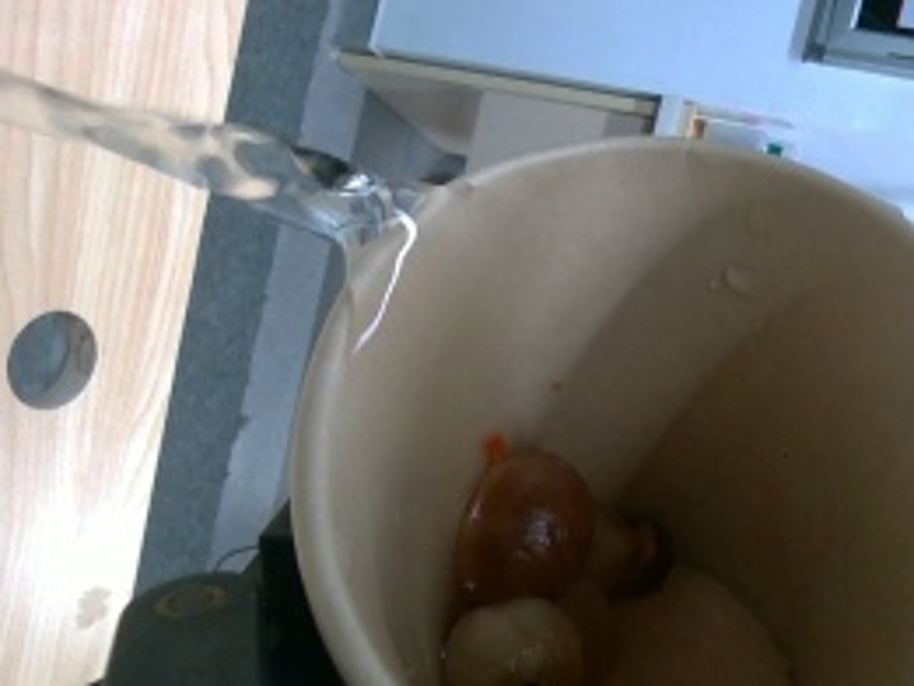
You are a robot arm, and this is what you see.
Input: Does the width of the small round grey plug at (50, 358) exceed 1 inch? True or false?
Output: true
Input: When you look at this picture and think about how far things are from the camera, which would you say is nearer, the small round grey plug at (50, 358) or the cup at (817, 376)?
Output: cup
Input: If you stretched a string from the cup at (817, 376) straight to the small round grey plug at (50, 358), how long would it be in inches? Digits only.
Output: 15.3
